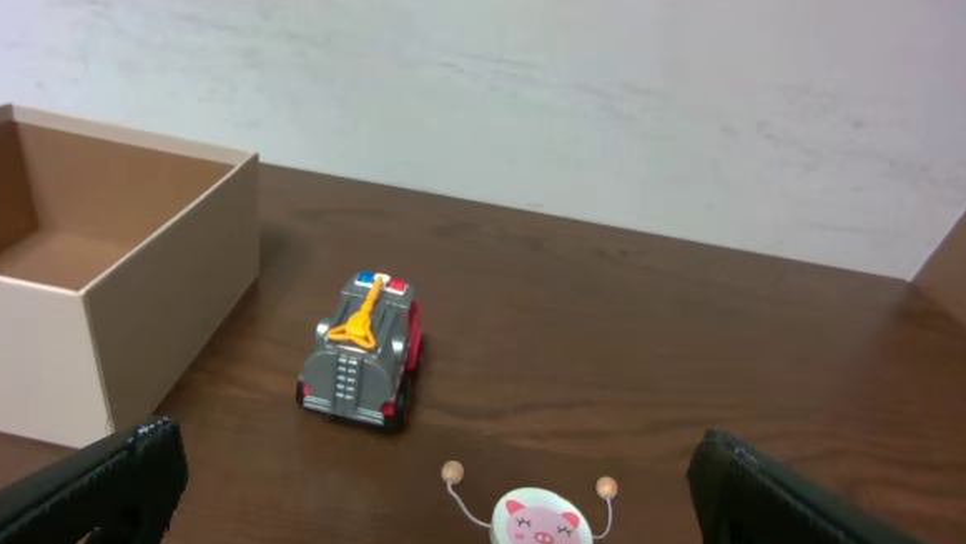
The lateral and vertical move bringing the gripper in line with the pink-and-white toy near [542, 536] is 0.053 metres to the right and 0.154 metres down.
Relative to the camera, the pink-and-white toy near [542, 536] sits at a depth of 0.260 metres.
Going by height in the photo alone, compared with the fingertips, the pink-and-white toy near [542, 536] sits lower.
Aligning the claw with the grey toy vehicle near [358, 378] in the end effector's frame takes 0.039 metres to the left and 0.093 metres down.
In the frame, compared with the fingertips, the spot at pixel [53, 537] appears lower.
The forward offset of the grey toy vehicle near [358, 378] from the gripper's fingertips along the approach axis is 0.155 metres.
